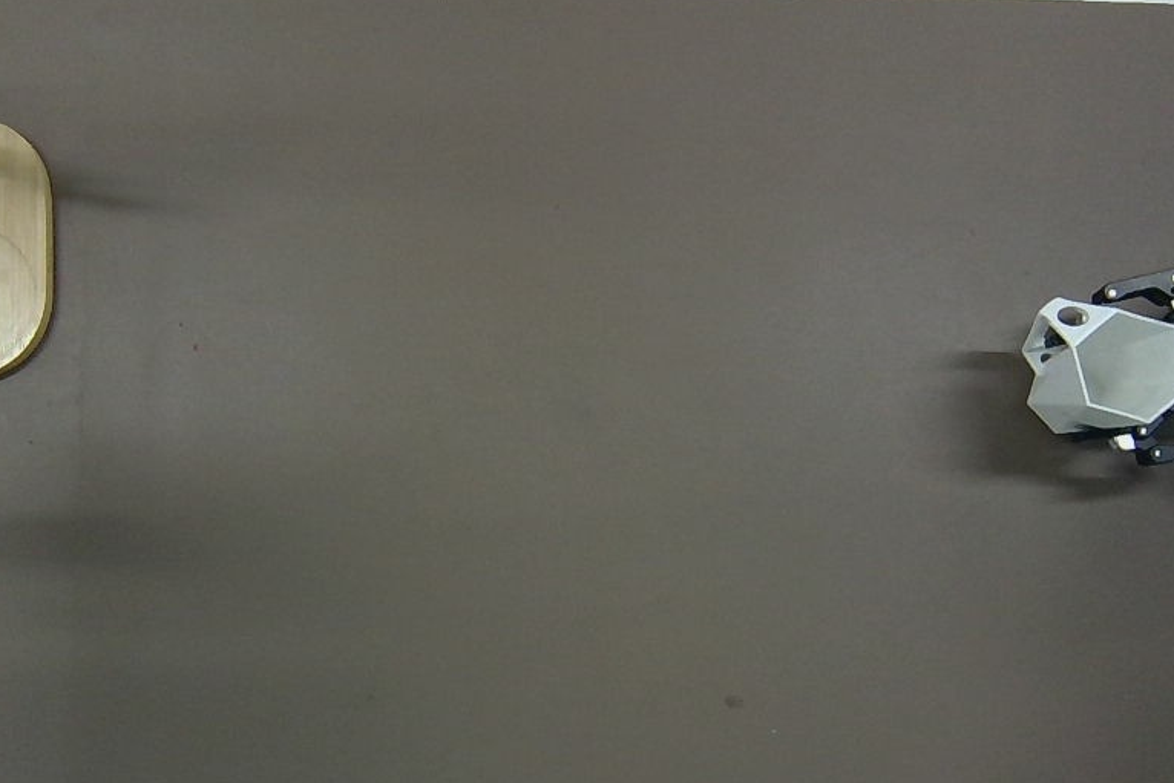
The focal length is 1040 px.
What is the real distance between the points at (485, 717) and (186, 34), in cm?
62.4
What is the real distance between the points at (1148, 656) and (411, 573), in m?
0.598
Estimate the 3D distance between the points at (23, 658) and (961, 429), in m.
0.780
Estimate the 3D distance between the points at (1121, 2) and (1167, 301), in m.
0.284
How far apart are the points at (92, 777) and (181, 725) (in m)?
0.075
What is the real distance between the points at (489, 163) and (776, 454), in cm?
34.1
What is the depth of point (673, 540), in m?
0.848
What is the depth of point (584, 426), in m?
0.854
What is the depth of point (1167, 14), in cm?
88.5
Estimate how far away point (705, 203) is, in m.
0.876
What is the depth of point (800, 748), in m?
0.837
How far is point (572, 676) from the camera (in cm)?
83.8
